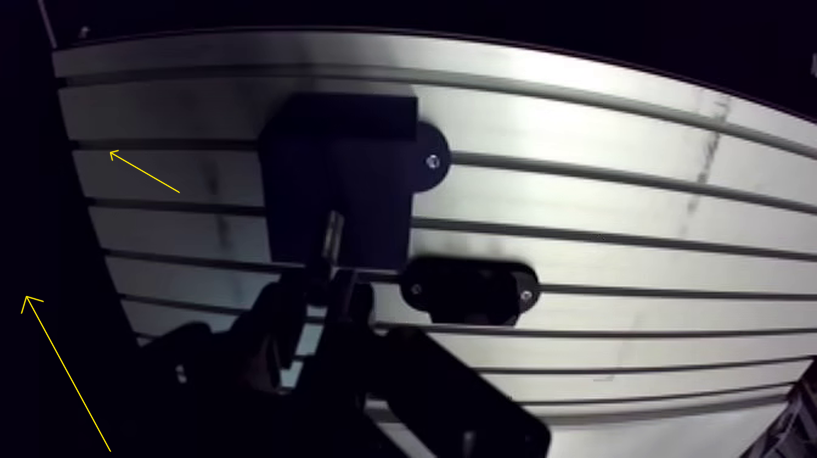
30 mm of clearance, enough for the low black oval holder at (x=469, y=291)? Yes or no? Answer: no
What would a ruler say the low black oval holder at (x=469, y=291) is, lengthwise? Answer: 105 mm
